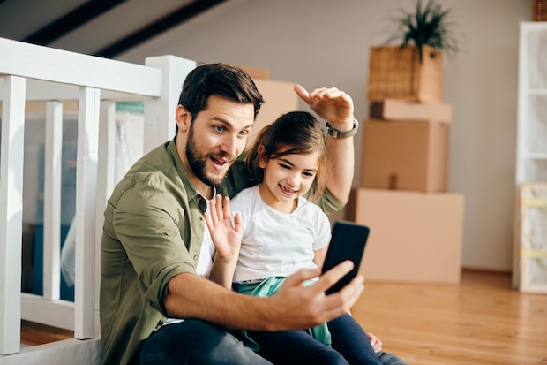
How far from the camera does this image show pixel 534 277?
11.9 ft

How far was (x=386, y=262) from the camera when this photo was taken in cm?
373

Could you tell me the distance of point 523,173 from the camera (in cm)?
380

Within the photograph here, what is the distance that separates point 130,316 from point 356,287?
0.53 metres

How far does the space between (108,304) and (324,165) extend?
62 centimetres

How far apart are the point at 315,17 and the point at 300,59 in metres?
0.30

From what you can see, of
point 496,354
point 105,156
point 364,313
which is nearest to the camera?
point 105,156

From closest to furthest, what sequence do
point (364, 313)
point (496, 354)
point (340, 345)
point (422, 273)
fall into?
point (340, 345) < point (496, 354) < point (364, 313) < point (422, 273)

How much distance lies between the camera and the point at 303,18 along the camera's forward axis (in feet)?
15.3

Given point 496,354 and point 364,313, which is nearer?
point 496,354

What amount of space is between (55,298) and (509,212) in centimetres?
300

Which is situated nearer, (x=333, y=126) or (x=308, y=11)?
(x=333, y=126)

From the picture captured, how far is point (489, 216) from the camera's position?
13.8 feet

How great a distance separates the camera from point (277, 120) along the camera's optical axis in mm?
1668

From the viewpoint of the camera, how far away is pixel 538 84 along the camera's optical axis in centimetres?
378

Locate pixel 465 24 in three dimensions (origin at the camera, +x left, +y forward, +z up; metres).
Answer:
(-1.19, 4.23, 0.98)

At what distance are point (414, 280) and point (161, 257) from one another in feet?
8.89

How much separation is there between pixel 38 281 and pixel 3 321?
54.1 inches

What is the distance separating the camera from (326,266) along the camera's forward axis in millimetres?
1307

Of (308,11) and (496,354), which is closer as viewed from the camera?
(496,354)

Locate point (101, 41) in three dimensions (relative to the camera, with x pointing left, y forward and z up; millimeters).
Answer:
(1193, 4709, 977)

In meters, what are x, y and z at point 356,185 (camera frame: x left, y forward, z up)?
(-0.55, 4.52, -0.02)

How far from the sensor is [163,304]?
1.23m
